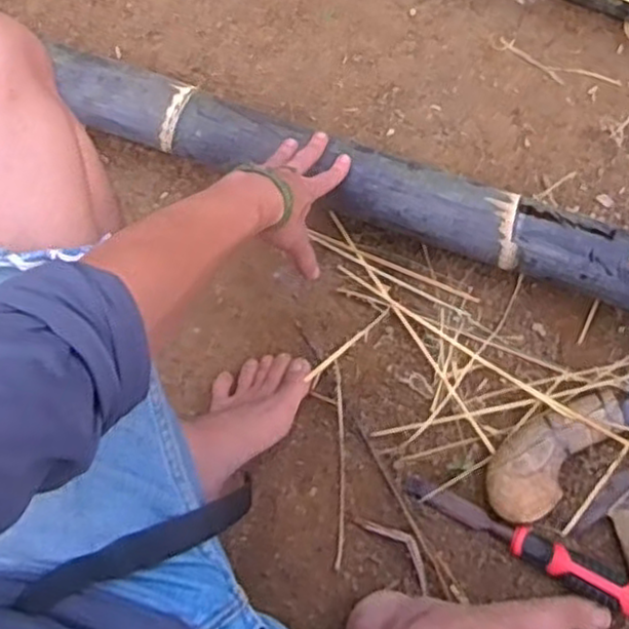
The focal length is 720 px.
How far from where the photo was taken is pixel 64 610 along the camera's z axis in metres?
0.482

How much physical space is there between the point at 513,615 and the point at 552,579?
2.08 inches

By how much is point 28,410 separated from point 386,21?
2.198 ft

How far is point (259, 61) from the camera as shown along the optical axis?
0.852 metres

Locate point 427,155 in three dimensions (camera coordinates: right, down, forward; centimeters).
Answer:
(13.4, -19.0, 81.6)

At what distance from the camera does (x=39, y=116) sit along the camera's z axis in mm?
466

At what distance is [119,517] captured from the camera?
0.535 metres

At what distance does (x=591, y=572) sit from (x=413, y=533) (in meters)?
0.173

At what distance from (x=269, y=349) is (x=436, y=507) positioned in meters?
0.237

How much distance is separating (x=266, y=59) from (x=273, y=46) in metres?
0.019

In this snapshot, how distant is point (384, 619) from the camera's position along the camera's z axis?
0.705 meters

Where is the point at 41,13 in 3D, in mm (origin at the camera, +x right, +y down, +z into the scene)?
(-341, -383, 893)

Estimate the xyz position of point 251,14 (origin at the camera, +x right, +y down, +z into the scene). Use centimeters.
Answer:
(-7.9, -37.7, 85.7)

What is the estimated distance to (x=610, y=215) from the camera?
78.0cm

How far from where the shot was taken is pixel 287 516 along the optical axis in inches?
31.56

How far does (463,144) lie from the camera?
809 mm

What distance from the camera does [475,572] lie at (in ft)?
2.483

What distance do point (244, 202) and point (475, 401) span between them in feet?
1.178
